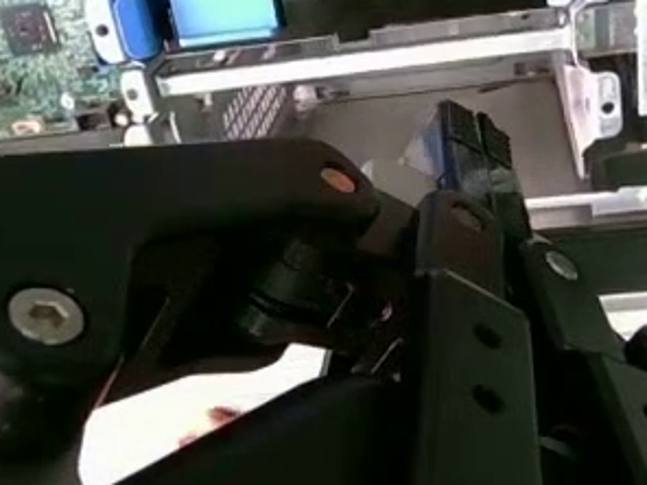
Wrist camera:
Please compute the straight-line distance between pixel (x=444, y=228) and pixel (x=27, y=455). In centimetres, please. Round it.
6 cm
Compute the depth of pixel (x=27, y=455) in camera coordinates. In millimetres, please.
76 mm
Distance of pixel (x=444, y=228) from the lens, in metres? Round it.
0.12 m
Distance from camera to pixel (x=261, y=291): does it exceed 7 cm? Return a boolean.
True
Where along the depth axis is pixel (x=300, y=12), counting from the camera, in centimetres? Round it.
22 cm
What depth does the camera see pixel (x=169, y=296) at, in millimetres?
103 mm
